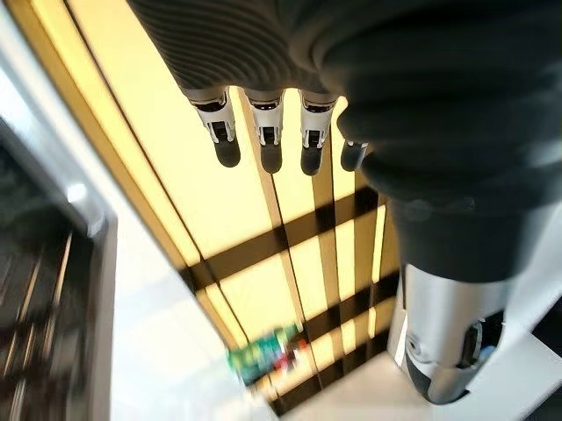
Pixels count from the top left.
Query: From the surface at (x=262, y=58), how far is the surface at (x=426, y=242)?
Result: 0.066m
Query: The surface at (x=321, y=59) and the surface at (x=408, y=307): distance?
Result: 0.074m
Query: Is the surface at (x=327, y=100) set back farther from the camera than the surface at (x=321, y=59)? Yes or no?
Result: yes
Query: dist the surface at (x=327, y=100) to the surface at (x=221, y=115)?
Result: 0.050m
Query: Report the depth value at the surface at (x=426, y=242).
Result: 0.068m
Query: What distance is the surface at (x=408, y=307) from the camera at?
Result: 0.086m
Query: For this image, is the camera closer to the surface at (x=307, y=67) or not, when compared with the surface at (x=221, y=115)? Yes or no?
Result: yes
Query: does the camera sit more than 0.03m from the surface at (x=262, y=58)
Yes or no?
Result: yes
